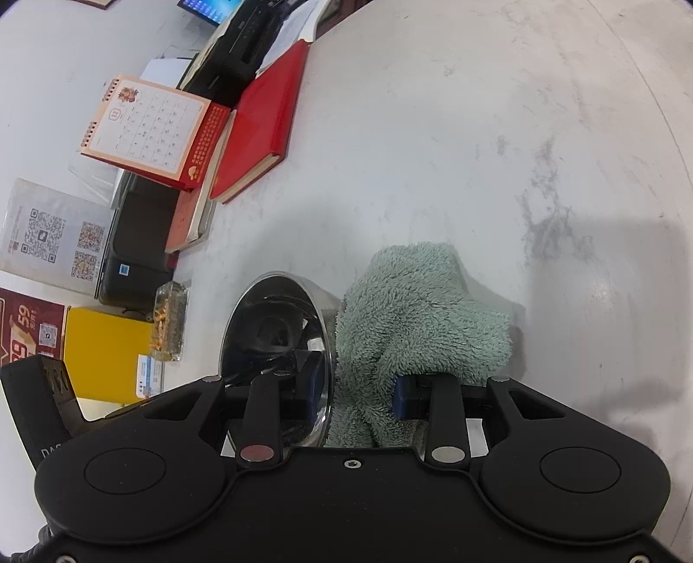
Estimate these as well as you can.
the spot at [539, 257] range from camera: 14.1 cm
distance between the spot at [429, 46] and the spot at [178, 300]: 50.7 cm
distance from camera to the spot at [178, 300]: 49.0 cm
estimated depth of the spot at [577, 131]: 13.1 cm
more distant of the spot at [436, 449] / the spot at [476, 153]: the spot at [476, 153]
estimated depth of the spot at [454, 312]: 10.8 cm
